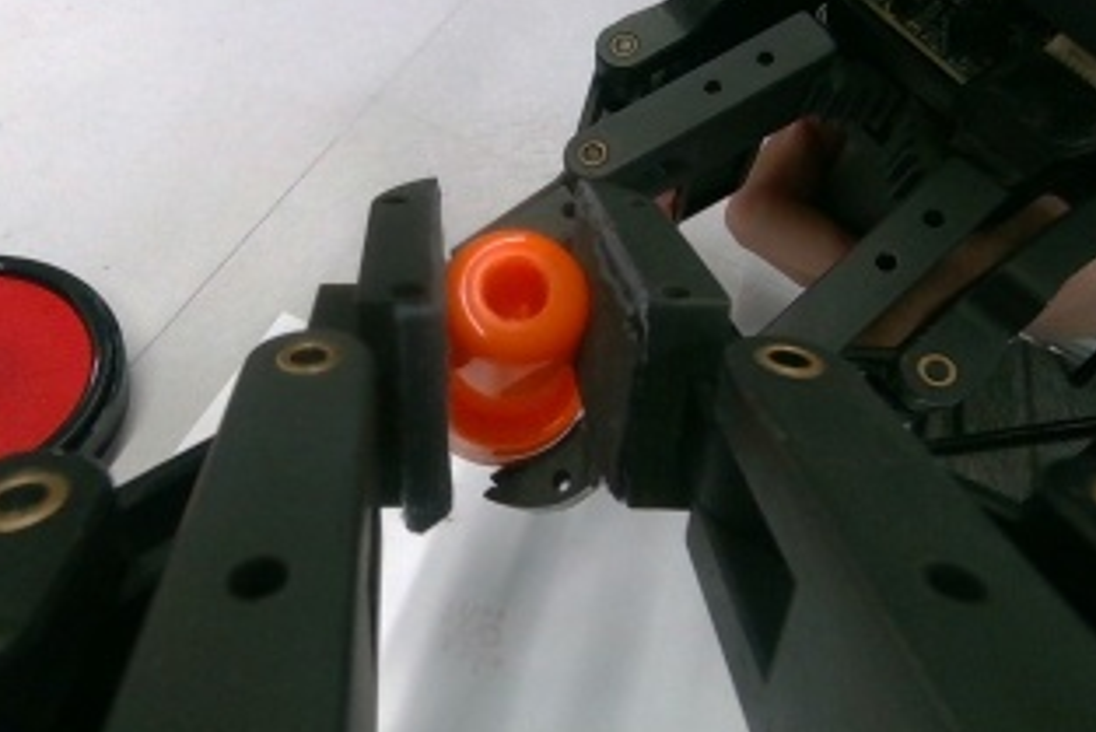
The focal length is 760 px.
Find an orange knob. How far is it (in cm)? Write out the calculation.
Position in the image: (512, 278)
Edge pixels: (516, 232), (516, 457)
Apparent size = 457 − 232 = 225 px
True size ≈ 3.0 cm
Depth = focal length × true size / apparent size = 760 × 3.0 / 225 = 10.1 cm
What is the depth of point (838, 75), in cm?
13.0
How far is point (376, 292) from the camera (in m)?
0.081
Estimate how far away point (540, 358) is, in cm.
9.7
